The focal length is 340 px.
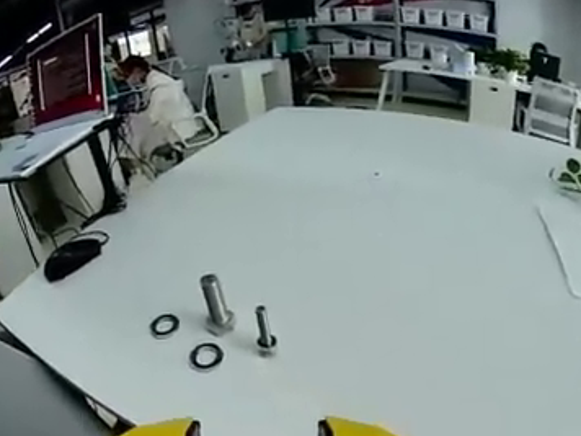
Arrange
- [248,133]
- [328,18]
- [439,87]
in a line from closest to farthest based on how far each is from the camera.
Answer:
1. [248,133]
2. [439,87]
3. [328,18]

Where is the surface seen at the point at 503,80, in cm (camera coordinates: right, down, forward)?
(194.5, -130.6, 252.4)

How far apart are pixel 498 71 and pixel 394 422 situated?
3.606 m

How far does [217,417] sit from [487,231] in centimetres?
47.1

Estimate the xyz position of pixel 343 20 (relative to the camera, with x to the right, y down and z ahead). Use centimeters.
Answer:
(97.1, -333.9, 508.9)

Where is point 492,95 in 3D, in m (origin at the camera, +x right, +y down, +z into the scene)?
(1.726, -1.095, 2.455)

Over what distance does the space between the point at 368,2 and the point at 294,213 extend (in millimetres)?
5727

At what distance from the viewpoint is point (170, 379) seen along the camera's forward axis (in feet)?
0.988

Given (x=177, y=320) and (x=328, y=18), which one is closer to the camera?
(x=177, y=320)

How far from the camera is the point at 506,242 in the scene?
0.461 m

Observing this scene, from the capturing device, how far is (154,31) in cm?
523.4

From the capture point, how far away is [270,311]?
0.379m

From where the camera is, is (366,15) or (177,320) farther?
(366,15)

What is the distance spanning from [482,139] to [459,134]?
0.238 ft

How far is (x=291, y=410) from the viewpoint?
0.878 ft

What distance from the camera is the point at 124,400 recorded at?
0.276 meters

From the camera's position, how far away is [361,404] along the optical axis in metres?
0.268

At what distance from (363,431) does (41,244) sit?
8.406ft

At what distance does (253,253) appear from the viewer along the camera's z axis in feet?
1.571

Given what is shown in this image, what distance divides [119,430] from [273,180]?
535 mm

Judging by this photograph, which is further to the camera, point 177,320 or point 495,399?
point 177,320

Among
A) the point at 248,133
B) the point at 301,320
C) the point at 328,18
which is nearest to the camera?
the point at 301,320

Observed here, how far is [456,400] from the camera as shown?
258 mm
